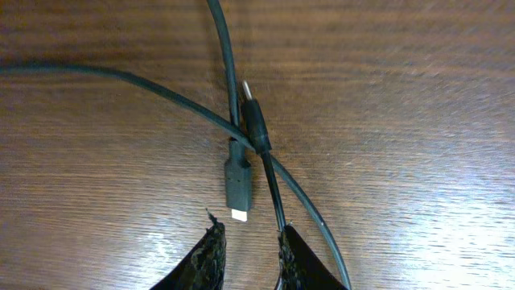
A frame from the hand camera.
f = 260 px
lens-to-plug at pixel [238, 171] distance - 12.0 cm
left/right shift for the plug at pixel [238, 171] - 0.8 cm left
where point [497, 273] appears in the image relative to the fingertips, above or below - below
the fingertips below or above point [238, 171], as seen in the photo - below
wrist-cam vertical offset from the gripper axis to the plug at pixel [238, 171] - 0.8 cm up
